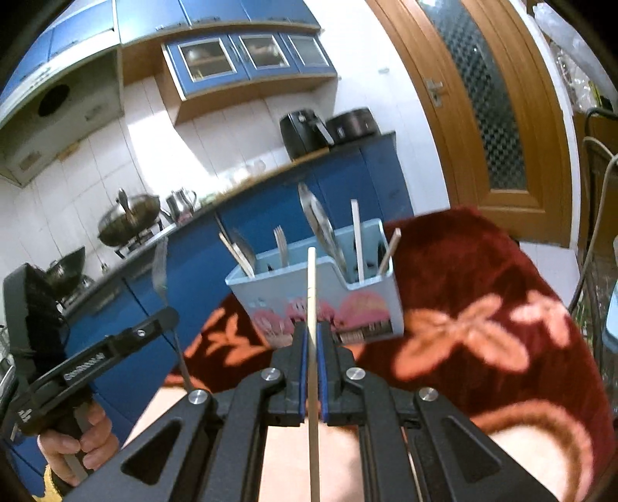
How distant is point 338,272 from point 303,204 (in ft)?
0.31

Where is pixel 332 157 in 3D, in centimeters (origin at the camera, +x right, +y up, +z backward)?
(10.8, 52.2, -103.3)

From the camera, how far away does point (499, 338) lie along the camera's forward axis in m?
0.17

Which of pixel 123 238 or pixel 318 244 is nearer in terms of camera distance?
pixel 318 244

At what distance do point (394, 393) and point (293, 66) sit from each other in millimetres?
1571

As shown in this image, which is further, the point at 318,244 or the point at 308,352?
the point at 318,244

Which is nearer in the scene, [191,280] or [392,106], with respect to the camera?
[191,280]

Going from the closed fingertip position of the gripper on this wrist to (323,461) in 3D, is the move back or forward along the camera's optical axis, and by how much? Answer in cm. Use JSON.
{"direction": "forward", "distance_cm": 2.1}

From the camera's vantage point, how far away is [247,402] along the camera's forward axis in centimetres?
6.5

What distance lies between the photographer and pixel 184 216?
3.346 ft

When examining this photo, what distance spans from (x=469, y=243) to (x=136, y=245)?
3.405ft

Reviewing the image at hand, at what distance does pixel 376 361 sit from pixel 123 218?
0.87 m

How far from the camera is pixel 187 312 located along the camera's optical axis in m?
0.72

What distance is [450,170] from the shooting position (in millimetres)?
1182

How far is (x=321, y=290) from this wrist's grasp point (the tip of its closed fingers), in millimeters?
109

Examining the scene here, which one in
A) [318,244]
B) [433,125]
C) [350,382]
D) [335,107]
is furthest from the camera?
[335,107]

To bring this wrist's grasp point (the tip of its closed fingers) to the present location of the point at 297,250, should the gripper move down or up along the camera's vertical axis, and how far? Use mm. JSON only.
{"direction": "up", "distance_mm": 59}

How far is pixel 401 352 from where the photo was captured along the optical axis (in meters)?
0.22

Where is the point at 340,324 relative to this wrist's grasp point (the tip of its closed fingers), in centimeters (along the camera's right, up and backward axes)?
(3.3, -2.6, -12.7)

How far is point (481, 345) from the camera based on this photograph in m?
0.18

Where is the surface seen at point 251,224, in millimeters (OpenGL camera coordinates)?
(-211, 157, -833)

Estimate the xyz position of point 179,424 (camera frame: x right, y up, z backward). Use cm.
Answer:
(-3.9, -4.7, -5.2)

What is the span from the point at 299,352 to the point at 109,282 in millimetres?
757

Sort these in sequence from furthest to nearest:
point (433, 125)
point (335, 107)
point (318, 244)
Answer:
1. point (335, 107)
2. point (433, 125)
3. point (318, 244)

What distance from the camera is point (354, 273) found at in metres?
0.29

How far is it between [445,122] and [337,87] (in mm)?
812

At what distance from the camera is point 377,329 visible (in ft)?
0.82
